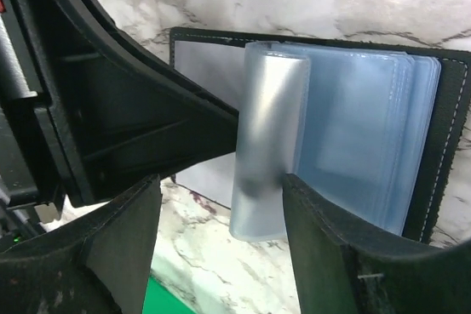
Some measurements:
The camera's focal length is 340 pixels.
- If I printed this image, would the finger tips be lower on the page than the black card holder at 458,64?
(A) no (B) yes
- (B) yes
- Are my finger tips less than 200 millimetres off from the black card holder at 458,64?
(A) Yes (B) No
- (A) Yes
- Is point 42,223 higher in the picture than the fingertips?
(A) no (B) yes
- (A) no
